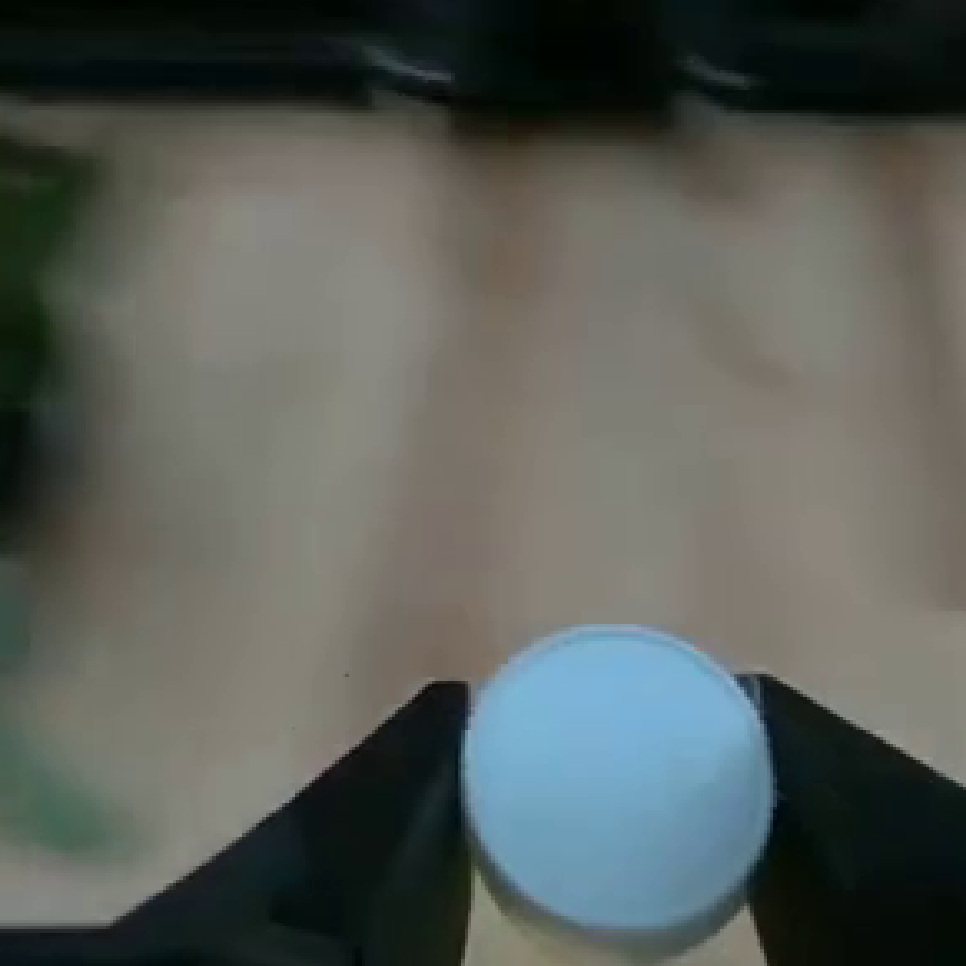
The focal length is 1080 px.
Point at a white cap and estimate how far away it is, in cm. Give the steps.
Position in the image: (615, 775)
Edges: (466, 729), (766, 838)
Span in pixels = √((766 - 466)² + (838 - 729)²) = 319 px
Actual span ≈ 2.7 cm
Depth = focal length · actual span / span in pixels = 1080 · 2.7 / 319 = 9.1 cm
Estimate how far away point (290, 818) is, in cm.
7.5
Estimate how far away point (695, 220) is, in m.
0.363
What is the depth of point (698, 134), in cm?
39.5
